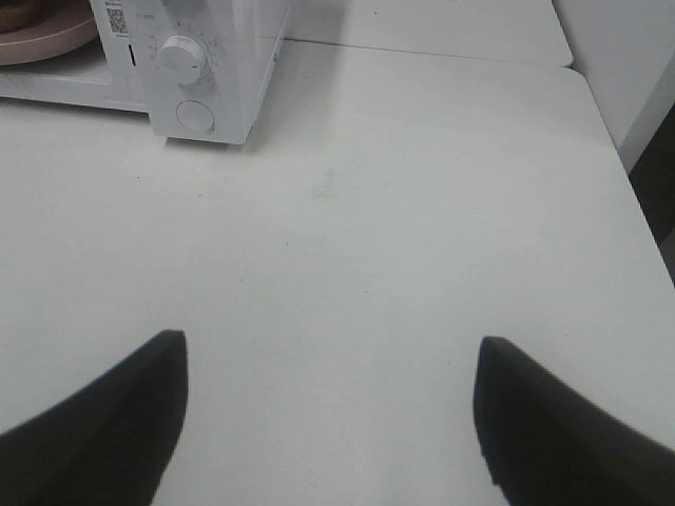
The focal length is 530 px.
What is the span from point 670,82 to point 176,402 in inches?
22.16

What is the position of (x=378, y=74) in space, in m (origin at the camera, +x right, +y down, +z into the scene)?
(0.049, -0.195, 0.644)

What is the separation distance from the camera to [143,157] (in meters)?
0.527

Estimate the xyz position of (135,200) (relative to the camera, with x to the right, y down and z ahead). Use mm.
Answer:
(-185, -31, 485)

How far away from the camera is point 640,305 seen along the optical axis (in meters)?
0.432

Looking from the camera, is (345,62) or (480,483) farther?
(345,62)

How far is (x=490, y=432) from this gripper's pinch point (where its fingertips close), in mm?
36

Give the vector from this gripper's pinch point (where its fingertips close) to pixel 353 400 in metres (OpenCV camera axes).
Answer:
(0.011, 0.083, 0.245)

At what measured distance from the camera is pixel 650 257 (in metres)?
0.468

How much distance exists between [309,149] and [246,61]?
10.8 centimetres

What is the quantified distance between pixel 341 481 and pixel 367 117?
15.11 inches

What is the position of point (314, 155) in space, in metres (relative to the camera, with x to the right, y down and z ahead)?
(-0.023, -0.081, 0.539)

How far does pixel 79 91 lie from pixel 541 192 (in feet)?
1.470

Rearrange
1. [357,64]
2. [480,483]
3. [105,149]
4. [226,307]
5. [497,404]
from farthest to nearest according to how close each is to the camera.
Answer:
[357,64] > [105,149] > [226,307] > [480,483] > [497,404]

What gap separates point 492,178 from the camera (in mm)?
527

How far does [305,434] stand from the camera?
34.8cm

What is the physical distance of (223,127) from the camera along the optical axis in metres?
0.512

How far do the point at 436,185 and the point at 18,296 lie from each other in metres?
0.372

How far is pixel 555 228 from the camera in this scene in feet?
1.592

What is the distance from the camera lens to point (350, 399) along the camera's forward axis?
36.5 centimetres

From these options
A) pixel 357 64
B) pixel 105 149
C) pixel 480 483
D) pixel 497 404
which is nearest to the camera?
pixel 497 404

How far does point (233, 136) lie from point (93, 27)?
166 millimetres

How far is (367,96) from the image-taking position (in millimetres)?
613

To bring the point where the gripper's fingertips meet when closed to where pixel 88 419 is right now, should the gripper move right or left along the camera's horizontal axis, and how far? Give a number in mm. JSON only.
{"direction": "left", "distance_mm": 36}

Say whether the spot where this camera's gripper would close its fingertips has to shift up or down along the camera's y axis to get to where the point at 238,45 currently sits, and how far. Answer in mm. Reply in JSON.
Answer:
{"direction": "up", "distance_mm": 192}

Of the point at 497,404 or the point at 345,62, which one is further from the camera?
the point at 345,62
